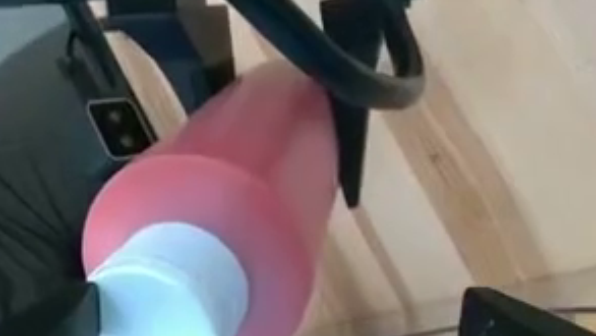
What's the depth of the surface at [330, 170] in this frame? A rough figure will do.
approximately 17 cm
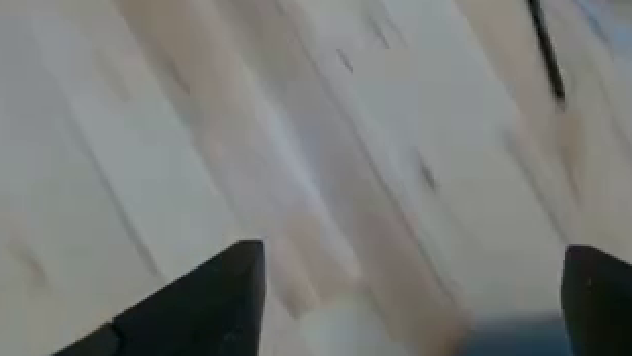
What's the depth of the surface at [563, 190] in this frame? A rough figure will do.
approximately 38 cm
